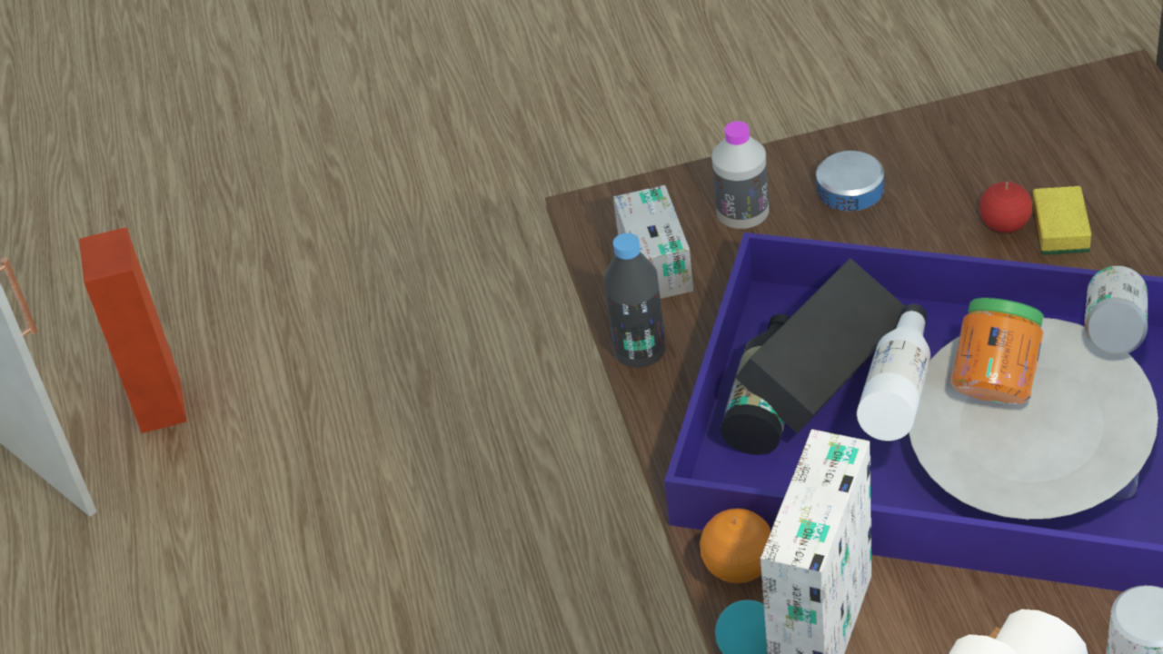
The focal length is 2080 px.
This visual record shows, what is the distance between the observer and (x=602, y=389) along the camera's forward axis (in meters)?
3.509

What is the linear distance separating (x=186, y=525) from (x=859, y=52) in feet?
5.306

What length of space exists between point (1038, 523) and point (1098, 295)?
260 mm

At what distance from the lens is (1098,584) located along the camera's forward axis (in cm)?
217.4

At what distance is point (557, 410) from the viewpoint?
3487 millimetres

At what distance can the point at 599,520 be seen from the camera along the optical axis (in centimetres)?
330.7

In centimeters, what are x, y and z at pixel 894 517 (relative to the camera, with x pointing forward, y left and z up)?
(218.6, -32.8, -20.0)

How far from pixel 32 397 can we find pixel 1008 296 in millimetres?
1581

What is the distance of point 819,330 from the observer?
2352 millimetres

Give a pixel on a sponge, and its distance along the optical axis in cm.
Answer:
(1061, 221), 253.0 cm

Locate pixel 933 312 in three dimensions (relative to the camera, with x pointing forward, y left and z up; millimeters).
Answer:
(2484, -420, 18)

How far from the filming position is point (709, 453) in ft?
7.755

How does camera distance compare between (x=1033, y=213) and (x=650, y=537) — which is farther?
(x=650, y=537)

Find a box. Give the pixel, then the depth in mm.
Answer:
(657, 236), 2527 mm

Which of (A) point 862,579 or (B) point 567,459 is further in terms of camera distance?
(B) point 567,459

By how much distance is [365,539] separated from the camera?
10.934 feet

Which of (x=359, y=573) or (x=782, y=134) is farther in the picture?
(x=782, y=134)

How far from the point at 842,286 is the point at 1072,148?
461 millimetres

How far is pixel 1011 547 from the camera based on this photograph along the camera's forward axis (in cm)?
216.9
